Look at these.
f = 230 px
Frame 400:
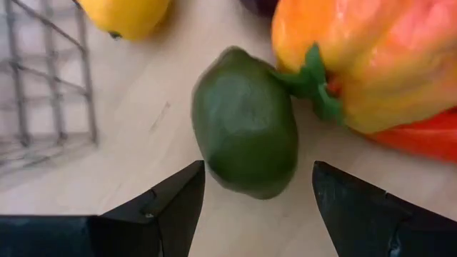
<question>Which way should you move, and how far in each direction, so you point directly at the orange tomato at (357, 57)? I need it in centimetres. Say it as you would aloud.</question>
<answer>Right: three centimetres and up: five centimetres</answer>
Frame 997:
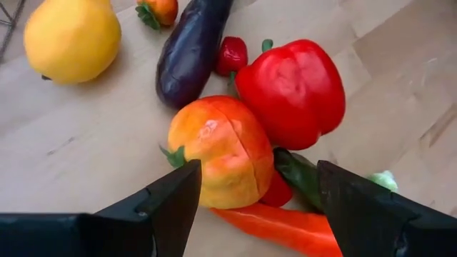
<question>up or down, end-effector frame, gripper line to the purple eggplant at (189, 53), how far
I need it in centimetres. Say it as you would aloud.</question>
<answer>Up: five centimetres</answer>
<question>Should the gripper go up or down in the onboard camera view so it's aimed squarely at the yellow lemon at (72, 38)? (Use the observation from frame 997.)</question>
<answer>Up</answer>
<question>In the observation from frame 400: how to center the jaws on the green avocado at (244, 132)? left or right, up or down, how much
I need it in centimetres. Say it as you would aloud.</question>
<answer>Left: zero centimetres and up: two centimetres</answer>
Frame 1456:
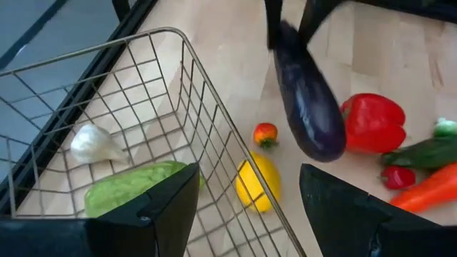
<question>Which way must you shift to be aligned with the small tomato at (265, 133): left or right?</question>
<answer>Right</answer>
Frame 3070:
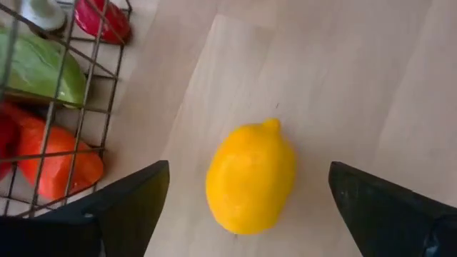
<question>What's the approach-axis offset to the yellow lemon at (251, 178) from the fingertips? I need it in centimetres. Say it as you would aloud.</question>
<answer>One centimetre</answer>
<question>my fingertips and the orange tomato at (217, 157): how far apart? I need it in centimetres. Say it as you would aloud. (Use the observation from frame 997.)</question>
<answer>Three centimetres</answer>
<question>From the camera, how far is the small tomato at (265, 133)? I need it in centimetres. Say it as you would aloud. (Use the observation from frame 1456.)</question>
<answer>Thirty centimetres</answer>
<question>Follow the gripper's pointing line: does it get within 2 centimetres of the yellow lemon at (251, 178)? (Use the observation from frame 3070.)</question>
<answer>Yes</answer>
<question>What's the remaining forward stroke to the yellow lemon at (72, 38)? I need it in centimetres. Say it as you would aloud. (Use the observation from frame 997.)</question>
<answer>Five centimetres</answer>
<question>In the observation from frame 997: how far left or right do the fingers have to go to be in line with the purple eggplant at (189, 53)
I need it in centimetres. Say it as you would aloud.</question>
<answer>Left: four centimetres</answer>
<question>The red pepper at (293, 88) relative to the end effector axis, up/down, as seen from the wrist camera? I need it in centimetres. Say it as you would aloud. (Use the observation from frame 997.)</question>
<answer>Up: three centimetres</answer>
